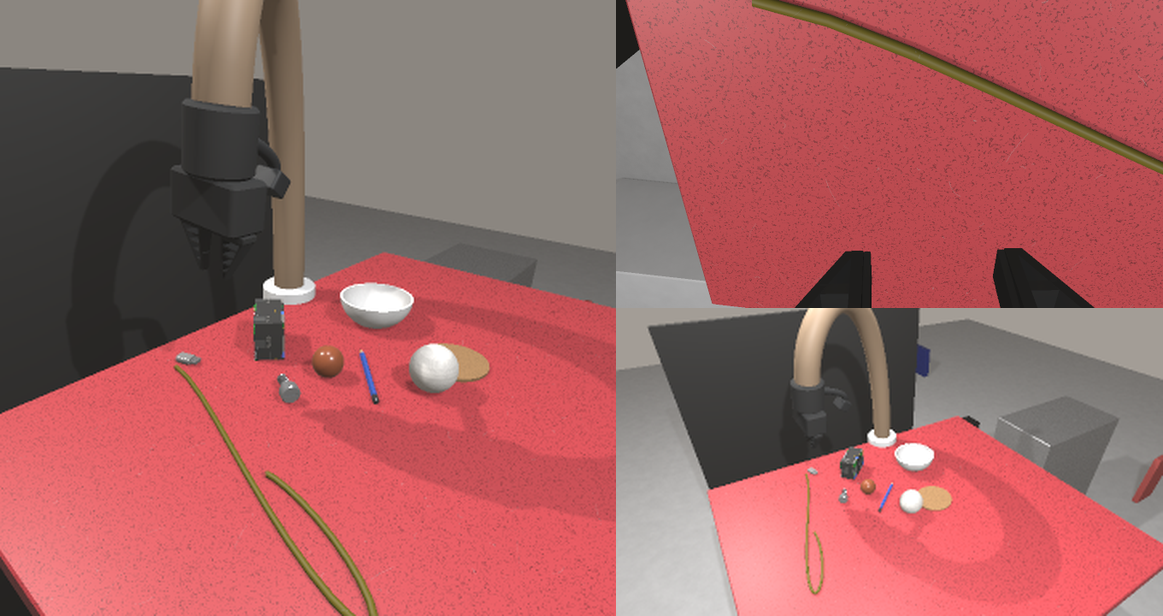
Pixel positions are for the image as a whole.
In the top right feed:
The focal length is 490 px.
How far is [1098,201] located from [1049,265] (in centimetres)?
5.9

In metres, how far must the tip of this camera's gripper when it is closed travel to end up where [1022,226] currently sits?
0.207

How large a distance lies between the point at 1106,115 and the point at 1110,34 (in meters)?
0.044

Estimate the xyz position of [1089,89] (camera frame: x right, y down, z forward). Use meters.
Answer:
(0.098, -0.031, 0.238)

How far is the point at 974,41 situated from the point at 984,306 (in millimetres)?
201

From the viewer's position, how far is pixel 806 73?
24.9 centimetres

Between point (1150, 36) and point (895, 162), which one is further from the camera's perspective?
point (895, 162)

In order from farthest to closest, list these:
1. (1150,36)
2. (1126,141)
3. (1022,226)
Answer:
(1022,226), (1126,141), (1150,36)

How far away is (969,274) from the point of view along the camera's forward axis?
32.7cm

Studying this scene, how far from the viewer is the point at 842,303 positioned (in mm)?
92

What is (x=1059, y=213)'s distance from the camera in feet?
0.943

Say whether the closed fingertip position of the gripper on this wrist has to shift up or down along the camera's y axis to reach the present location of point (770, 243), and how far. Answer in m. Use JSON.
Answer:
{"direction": "down", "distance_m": 0.037}

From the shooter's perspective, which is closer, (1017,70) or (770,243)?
(1017,70)

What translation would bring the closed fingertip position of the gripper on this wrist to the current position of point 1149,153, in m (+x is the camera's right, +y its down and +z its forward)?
(0.127, -0.023, 0.153)

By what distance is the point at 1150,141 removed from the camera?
0.252m

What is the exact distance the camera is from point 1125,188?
272 mm

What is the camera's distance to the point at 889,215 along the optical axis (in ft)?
0.991

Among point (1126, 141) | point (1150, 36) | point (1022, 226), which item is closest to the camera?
point (1150, 36)

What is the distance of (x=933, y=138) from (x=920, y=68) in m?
0.042

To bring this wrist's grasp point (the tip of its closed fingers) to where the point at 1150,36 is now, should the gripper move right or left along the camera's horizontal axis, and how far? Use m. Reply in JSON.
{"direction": "right", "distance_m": 0.108}

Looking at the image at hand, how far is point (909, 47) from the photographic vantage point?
0.230m

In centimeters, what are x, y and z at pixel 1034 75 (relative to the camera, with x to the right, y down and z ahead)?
(7.0, -3.8, 23.7)

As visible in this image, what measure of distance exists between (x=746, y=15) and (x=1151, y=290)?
0.978 feet

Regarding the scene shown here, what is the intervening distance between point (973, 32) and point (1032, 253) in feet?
0.506

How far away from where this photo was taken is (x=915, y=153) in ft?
0.892

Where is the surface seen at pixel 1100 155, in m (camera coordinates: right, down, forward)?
(0.113, 0.001, 0.260)
